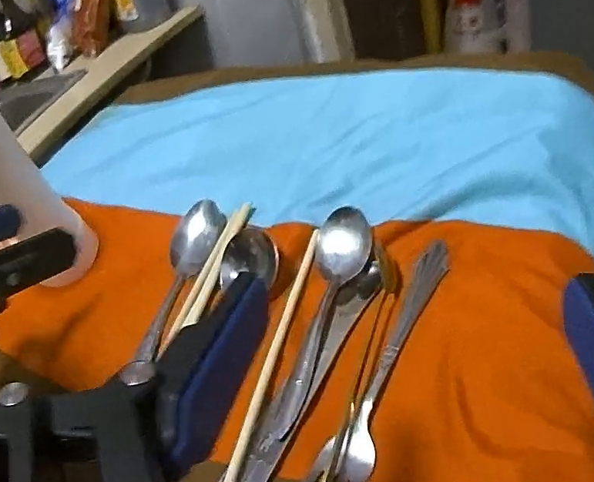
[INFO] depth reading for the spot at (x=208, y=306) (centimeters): 27.7
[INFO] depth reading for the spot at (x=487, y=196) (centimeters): 26.2
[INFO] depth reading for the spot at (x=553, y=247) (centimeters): 23.2
